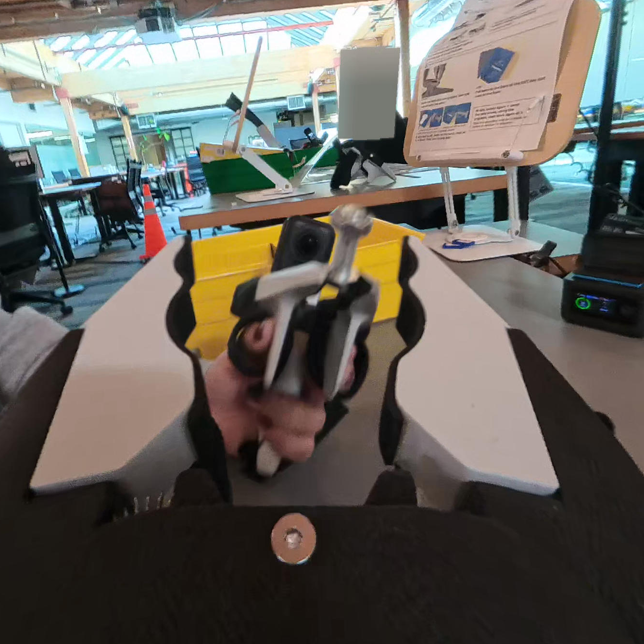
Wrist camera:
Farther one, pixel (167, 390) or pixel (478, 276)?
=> Pixel (478, 276) is more distant.
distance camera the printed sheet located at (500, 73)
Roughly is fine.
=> The depth is 605 millimeters.
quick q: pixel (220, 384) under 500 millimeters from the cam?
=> Yes.
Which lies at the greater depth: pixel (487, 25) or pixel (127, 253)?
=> Pixel (127, 253).
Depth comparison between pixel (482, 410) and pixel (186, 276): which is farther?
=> The farther one is pixel (186, 276).
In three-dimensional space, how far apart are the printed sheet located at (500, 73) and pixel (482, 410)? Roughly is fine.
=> approx 732 millimeters
